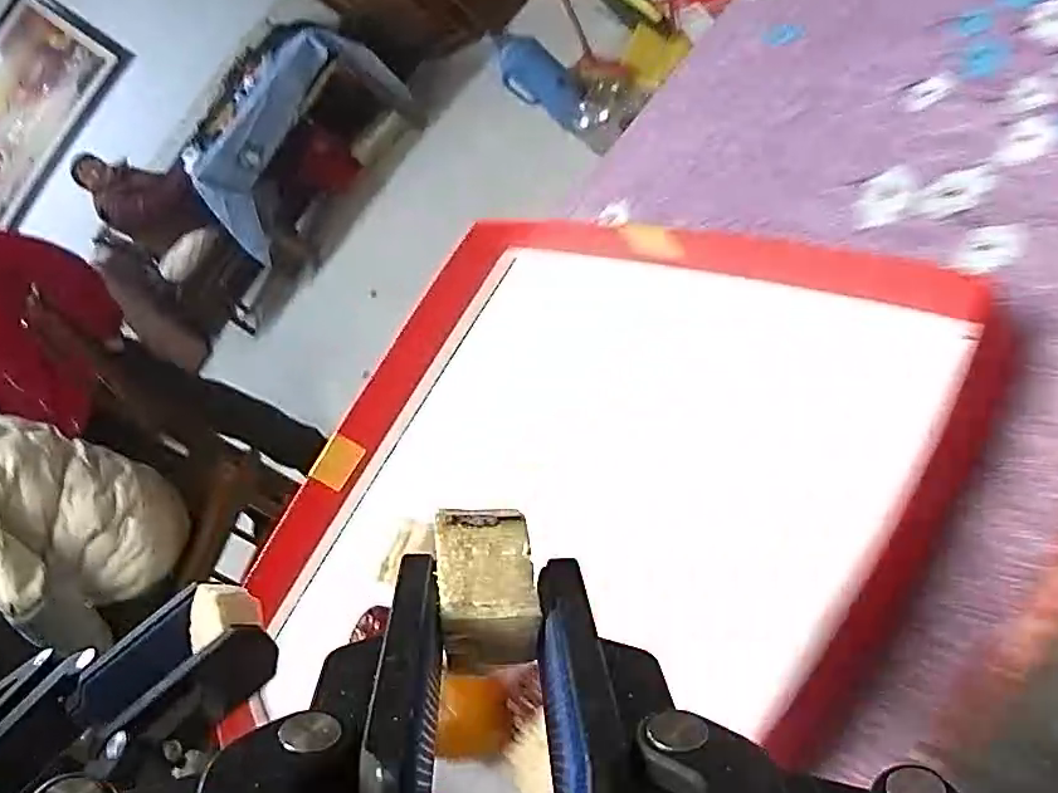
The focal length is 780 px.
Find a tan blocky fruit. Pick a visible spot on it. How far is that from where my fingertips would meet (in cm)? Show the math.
Where the fingertips would meet: at (480, 601), depth ≈ 12.9 cm
Tan blocky fruit: at (484, 583), depth ≈ 11.0 cm
Forward = object depth − fingertip depth = 11.0 − 12.9 = -1.9 cm
Right of the fingertips ≈ 0.1 cm
Down from the fingertips ≈ -0.8 cm
Total distance = √(forward² + right² + down²) = √((-1.9)² + 0.1² + (-0.8)²) = 2.1 cm
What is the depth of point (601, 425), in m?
0.27
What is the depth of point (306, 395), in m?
2.83
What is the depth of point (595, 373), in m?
0.29
